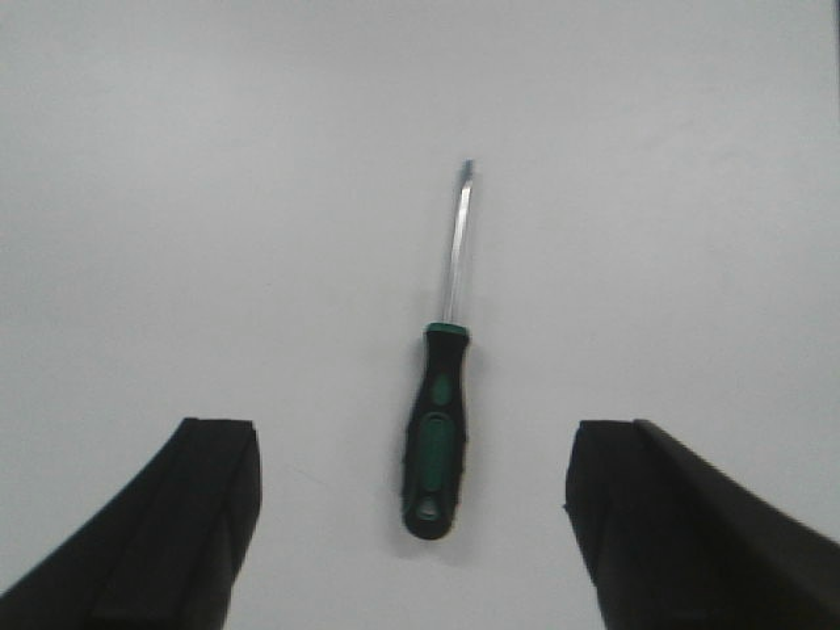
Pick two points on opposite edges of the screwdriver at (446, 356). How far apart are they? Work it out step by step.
Real size ≈ 21.5 cm
Opposite edges: (423, 537), (472, 161)
Size in pixels = √((472 - 423)² + (537 - 161)²) = 379 px
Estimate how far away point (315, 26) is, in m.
0.42
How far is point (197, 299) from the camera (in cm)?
38.4
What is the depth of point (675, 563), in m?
0.08
